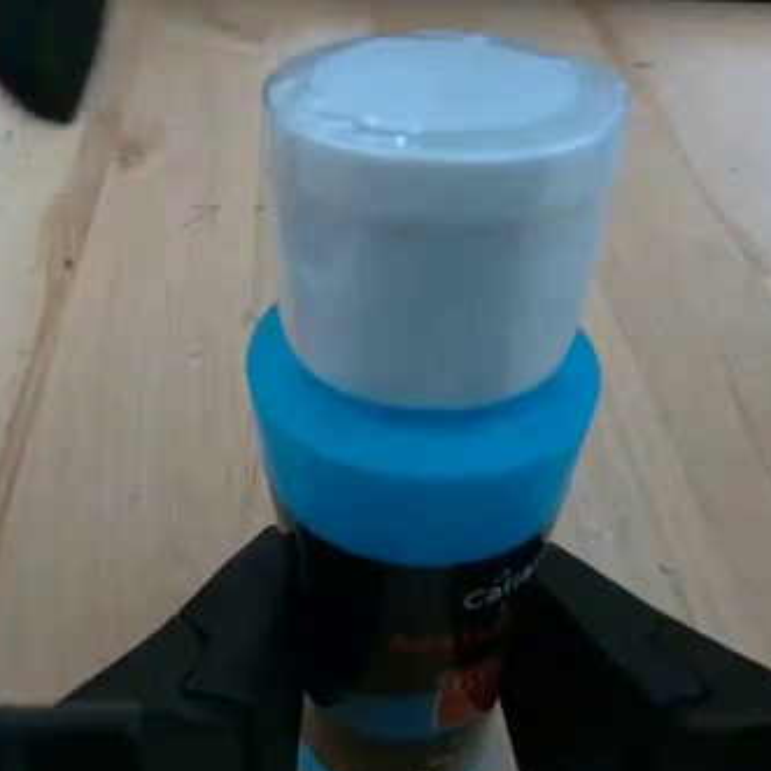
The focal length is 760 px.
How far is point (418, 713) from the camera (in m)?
0.083
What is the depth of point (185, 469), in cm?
15.7
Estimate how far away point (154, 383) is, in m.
0.172
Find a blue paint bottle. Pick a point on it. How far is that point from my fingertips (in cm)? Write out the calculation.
Where the fingertips would meet: pixel (393, 552), depth ~ 10.9 cm
Blue paint bottle: pixel (420, 352), depth ~ 5.6 cm
Forward = object depth - fingertip depth = 5.6 - 10.9 = -5.3 cm
Right of the fingertips ~ -0.3 cm
Down from the fingertips ~ -2.4 cm
Straight-line distance = sqrt(forward**2 + right**2 + down**2) = sqrt((-5.3)**2 + (-0.3)**2 + (-2.4)**2) = 5.8 cm
